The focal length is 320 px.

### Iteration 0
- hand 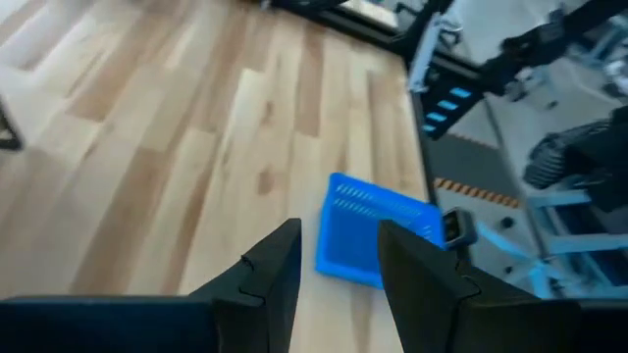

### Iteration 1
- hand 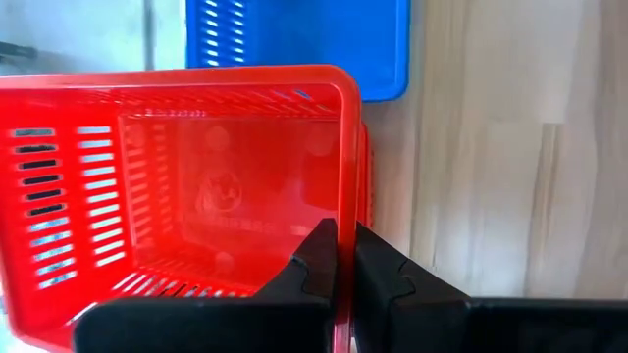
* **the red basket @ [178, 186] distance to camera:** 19 centimetres
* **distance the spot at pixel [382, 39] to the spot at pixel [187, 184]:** 17 centimetres
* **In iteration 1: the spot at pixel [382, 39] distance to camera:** 23 centimetres
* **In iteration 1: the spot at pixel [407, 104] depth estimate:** 26 centimetres
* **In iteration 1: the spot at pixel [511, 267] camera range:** 24 centimetres
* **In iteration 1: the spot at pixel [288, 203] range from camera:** 17 centimetres
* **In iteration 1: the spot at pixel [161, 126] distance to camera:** 19 centimetres
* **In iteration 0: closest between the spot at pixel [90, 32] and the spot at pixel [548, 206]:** The spot at pixel [90, 32]
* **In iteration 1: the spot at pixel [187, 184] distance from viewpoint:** 19 centimetres
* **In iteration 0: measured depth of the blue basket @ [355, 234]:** 41 centimetres
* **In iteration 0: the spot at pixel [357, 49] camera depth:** 65 centimetres
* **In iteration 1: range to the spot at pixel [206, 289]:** 18 centimetres
